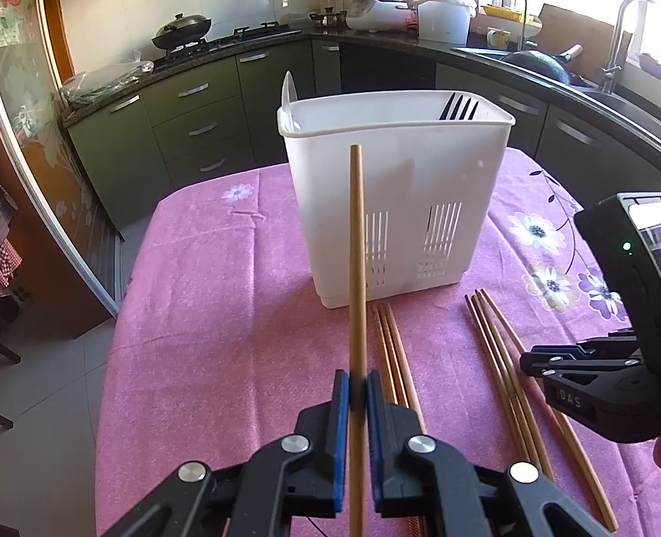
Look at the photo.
Nearer to camera: the spot at pixel (407, 108), or the spot at pixel (145, 348)?
The spot at pixel (407, 108).
Taking depth into account, what's the distance between the spot at pixel (407, 108) and the spot at pixel (462, 470)? I need it in cm. No need to be exact. Spell it out.
Twenty-two centimetres.
What depth does the camera see the spot at pixel (542, 86) at? I need it in cm. No need to be exact. Spell it out.
Fifty-seven centimetres.
The spot at pixel (314, 310) nearer to the lens than the spot at pixel (447, 515)? Write 1 for yes and 0 for no.
0
